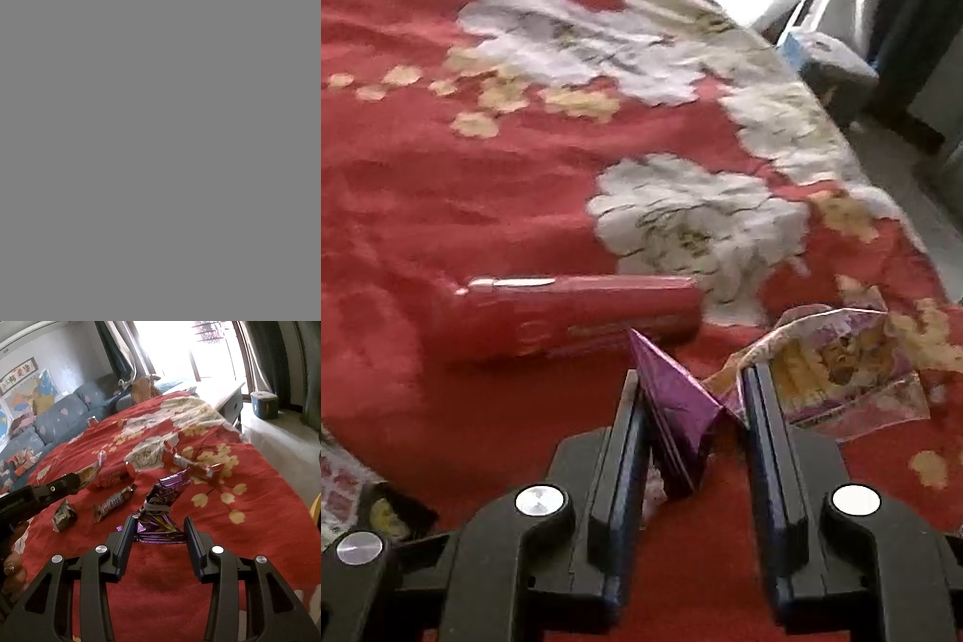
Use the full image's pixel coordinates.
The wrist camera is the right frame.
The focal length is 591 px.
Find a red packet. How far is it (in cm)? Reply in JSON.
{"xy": [577, 318], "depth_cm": 18.4}
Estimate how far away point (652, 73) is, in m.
0.36
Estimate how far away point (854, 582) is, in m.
0.07
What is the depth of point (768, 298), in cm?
25.9
